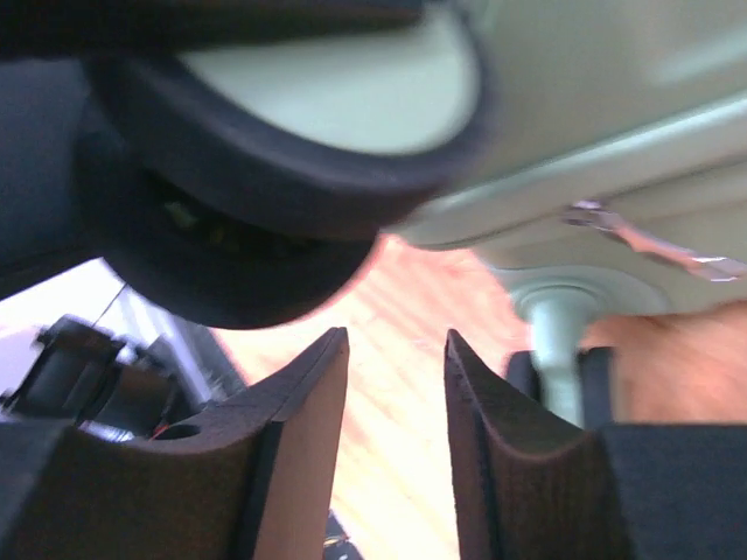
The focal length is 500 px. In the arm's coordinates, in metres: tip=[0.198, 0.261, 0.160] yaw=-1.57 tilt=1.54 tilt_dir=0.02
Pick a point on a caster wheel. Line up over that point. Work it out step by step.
Caster wheel: at (232, 274)
Spot straight below the gripper: (392, 343)
Error right in the image ~ 0.022 m (measured parallel to the ground, though from here the point appears left of the landing spot)
Error up in the image ~ -0.029 m (measured parallel to the ground, though from here the point appears above the landing spot)
Image right, in the arm's axes = (cos(yaw), sin(yaw)) = (cos(-1.57), sin(-1.57)) = (0.001, -1.000)
Image up, in the arm's axes = (-sin(yaw), cos(yaw)) = (1.000, 0.001)
Move = error right * image right + error up * image up = 0.022 * (0.001, -1.000) + (-0.029) * (1.000, 0.001) = (-0.029, -0.022) m
Goal = tip + move = (0.198, 0.261) + (-0.029, -0.022) = (0.169, 0.239) m
Distance to move = sqrt((-0.029)**2 + (-0.022)**2) = 0.036 m
Lined up to begin with (within 0.02 m)? 0.036 >= 0.02, so no
